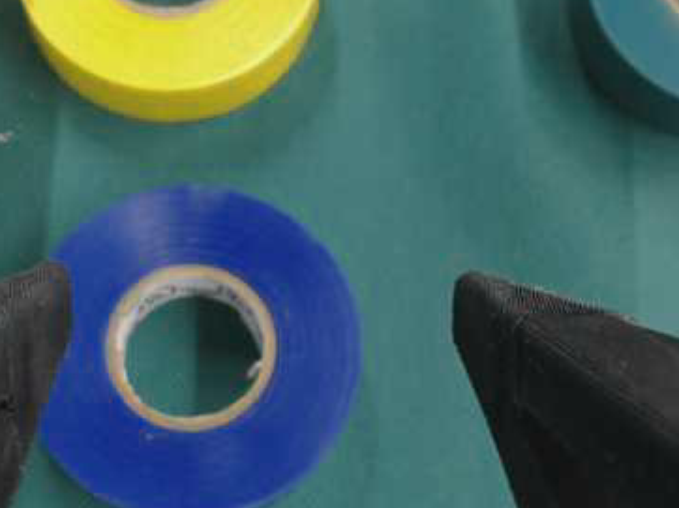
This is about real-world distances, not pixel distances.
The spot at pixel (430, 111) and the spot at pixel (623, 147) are 5 centimetres apart.
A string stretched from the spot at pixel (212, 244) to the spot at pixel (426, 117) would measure 7 centimetres.
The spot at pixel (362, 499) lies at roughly 27 centimetres from the camera.
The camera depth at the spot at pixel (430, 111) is 30 centimetres.
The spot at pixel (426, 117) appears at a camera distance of 30 centimetres.
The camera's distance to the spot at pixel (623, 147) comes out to 30 centimetres.
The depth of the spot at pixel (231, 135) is 29 centimetres.
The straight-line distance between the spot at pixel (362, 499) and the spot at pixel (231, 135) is 9 centimetres.
